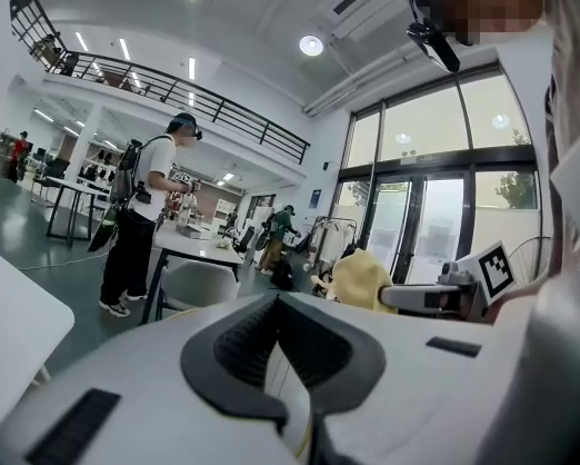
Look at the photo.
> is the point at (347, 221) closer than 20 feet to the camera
yep
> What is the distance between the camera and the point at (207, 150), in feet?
11.9 feet
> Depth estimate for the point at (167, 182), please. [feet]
3.2 feet
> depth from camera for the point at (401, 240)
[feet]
7.9 feet
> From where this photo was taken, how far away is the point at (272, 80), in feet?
12.1 feet
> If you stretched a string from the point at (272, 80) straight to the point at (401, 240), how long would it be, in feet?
17.2 feet
